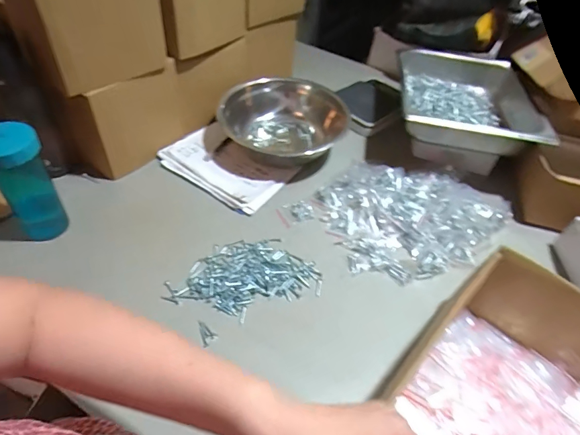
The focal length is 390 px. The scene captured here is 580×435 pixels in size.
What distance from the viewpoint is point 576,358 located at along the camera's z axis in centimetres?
49.3

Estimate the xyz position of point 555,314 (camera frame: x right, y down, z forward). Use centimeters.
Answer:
(33.4, 12.2, 48.7)

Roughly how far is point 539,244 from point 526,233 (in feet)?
0.085

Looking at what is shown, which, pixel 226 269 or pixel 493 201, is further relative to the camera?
pixel 493 201

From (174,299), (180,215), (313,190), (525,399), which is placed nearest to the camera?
(525,399)

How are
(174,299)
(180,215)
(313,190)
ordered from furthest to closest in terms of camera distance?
1. (313,190)
2. (180,215)
3. (174,299)

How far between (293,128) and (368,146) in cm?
17.7

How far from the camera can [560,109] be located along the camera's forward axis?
2.380 feet

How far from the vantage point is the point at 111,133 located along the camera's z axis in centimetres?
66.2

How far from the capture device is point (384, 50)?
1.073 m

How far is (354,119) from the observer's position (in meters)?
0.826

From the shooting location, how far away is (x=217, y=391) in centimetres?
27.9

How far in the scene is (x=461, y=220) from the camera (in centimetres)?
66.0

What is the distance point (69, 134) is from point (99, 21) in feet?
0.631

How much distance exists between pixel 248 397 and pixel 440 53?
89.0cm

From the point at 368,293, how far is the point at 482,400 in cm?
19.6

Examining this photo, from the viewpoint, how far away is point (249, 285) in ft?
1.826

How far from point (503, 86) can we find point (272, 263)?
0.684 meters

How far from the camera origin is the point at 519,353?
1.662 feet

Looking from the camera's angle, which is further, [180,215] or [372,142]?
[372,142]

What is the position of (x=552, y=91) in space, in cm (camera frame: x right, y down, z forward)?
(46.5, -22.3, 68.5)

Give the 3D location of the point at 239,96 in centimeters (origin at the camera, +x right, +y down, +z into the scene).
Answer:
(-10.5, -25.4, 81.0)

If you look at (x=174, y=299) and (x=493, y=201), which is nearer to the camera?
(x=174, y=299)
